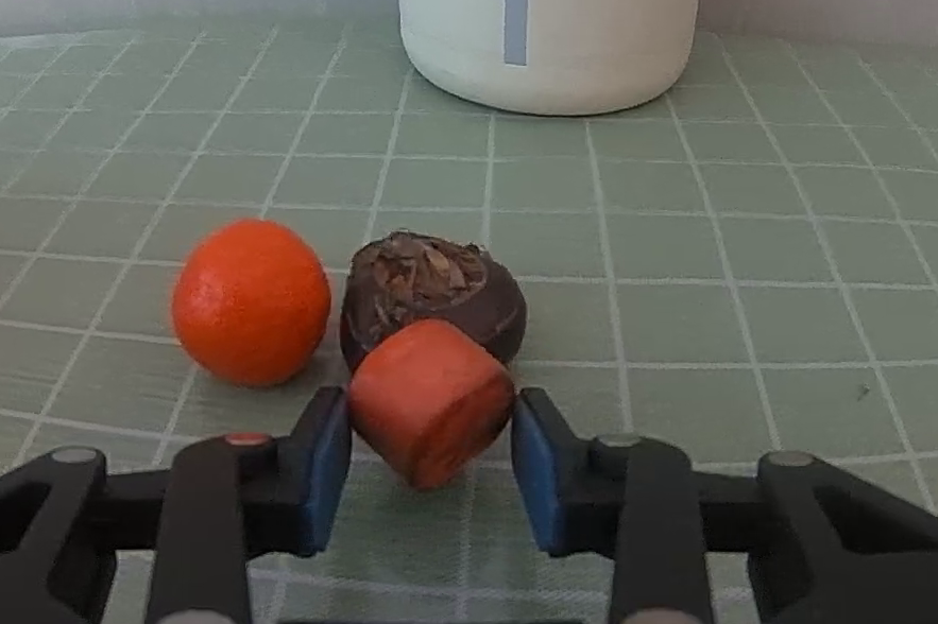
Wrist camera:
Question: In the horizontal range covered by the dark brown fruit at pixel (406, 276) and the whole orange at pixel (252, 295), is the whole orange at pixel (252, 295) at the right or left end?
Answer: left

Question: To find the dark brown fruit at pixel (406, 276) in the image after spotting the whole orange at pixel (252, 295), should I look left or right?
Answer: right

